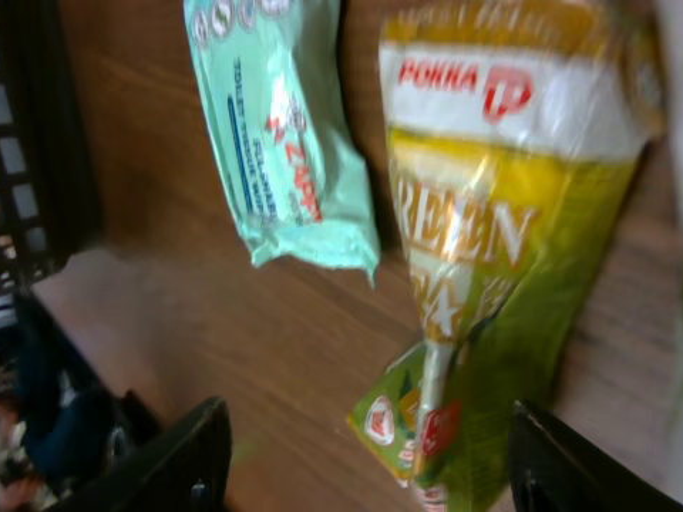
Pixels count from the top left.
Of the two, the spot at pixel (212, 428) and the spot at pixel (83, 54), the farther is the spot at pixel (83, 54).
Looking through the camera, the spot at pixel (73, 336) is about 25.5 inches away.
From the viewpoint of this photo, the spot at pixel (549, 243) is 3.7 inches away.
Checking the spot at pixel (106, 93) against the spot at pixel (400, 108), the one with less depth is the spot at pixel (400, 108).
The estimated depth of the spot at pixel (441, 309) from the camera is 3.9 inches.
The distance separating the spot at pixel (83, 54) and the spot at pixel (400, 108) is roughly 12.9 inches.
